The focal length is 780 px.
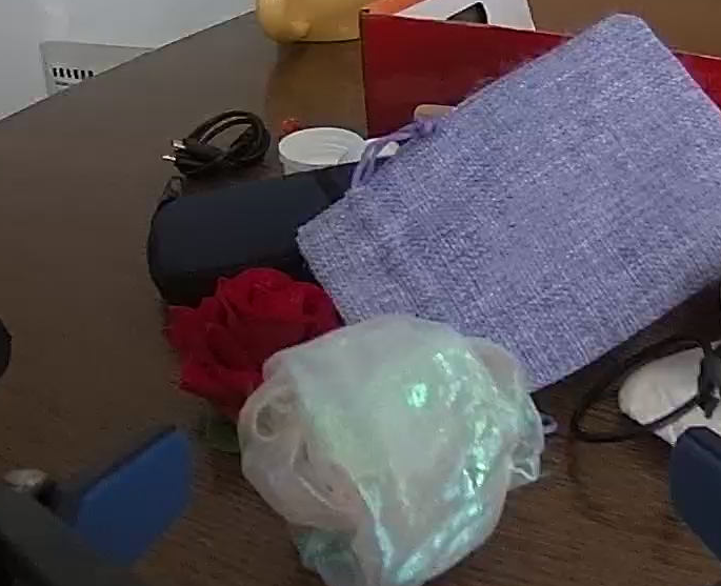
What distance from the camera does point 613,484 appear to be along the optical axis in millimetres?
202

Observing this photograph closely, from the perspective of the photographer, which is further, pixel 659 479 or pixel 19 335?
pixel 19 335

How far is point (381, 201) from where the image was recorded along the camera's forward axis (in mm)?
250

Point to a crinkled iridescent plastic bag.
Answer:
(396, 451)

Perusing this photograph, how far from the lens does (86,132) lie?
46.2cm

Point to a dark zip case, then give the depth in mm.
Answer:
(233, 231), 277 mm

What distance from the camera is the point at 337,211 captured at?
25.4 centimetres

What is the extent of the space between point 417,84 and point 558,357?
0.19m

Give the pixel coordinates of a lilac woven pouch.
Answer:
[542,203]

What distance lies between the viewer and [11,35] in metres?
1.38

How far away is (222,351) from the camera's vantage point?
0.730 feet

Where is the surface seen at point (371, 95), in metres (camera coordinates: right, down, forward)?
(0.005, -0.099, 0.385)

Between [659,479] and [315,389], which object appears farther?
[659,479]

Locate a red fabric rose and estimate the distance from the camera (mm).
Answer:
(253, 325), 223 mm

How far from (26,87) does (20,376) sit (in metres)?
1.35

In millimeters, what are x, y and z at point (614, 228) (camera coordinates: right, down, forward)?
(76, -19, 226)

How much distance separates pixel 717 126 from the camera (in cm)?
22.9

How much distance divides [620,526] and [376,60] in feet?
0.85

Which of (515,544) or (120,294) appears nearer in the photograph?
(515,544)

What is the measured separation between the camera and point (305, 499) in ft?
0.50

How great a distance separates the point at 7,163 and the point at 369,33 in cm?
23.2
